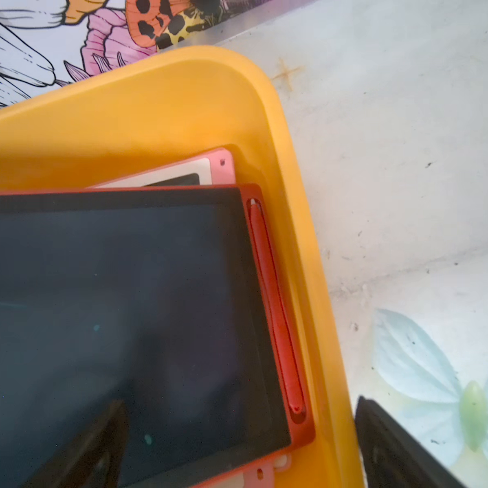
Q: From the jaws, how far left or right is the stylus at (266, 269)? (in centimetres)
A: Right: 1.3 cm.
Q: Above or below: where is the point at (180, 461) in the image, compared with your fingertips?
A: Below.
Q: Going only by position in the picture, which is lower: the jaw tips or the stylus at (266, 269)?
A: The jaw tips.
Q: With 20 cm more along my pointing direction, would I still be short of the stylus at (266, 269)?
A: No.
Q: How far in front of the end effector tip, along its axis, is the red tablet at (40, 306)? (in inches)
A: Roughly 1.5 in.
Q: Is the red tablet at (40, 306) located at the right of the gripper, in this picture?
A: No.
